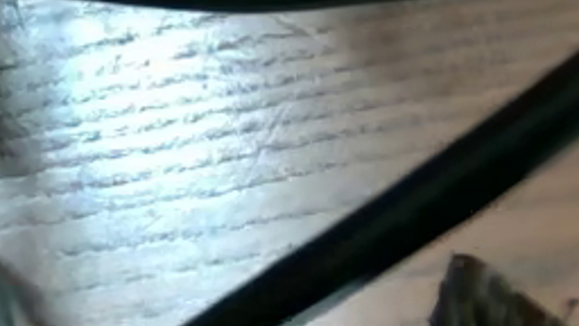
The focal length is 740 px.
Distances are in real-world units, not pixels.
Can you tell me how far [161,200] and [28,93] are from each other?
2.9 centimetres

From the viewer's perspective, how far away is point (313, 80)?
11.0 cm

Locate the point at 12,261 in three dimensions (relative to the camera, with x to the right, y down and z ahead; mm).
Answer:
(-45, 16, 119)

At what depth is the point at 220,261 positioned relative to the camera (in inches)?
5.17

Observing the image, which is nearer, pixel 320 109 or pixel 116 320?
pixel 320 109

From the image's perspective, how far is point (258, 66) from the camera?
0.346ft

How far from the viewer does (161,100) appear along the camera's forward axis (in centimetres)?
10.5

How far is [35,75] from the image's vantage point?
3.80 inches

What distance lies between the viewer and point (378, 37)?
0.354 ft

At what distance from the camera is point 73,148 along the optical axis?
107 mm

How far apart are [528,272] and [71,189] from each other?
0.312 ft

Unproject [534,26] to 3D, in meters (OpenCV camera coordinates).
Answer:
(0.037, -0.021, 0.114)

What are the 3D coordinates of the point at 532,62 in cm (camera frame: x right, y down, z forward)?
(3.8, -1.6, 11.9)

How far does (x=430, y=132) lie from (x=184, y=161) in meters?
0.04

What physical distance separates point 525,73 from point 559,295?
0.07 metres

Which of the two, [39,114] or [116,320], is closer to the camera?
[39,114]

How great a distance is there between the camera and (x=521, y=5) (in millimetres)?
111

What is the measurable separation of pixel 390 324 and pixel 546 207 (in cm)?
3.9

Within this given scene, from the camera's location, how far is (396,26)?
0.11 m

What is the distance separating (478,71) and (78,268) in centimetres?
7.3
